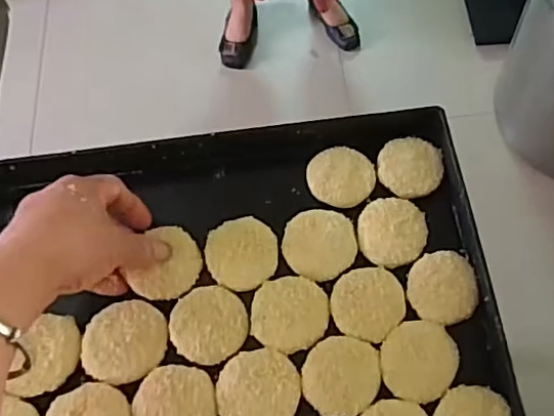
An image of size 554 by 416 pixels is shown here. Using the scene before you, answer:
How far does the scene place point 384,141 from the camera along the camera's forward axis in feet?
1.704

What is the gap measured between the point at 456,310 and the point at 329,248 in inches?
4.53

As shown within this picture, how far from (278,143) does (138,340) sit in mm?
192

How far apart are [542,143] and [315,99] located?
1.944 ft

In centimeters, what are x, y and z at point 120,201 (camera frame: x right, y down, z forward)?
(-11.9, -0.7, 49.3)

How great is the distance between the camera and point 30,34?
5.204 ft

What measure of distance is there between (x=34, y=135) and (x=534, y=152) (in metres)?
1.236

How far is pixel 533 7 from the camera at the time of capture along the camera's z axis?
3.713ft

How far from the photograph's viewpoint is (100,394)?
1.511 feet

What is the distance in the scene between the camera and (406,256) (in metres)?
0.476

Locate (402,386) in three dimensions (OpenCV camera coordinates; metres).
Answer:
(0.097, 0.134, 0.437)

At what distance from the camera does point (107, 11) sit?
1691mm

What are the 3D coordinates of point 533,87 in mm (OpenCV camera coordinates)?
(578, -272, 1209)

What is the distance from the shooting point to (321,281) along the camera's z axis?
1.587ft

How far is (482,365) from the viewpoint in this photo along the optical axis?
0.445 metres

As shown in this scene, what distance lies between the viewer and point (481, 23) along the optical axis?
5.041 feet

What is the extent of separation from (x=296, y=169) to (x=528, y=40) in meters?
0.909

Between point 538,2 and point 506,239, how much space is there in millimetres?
639
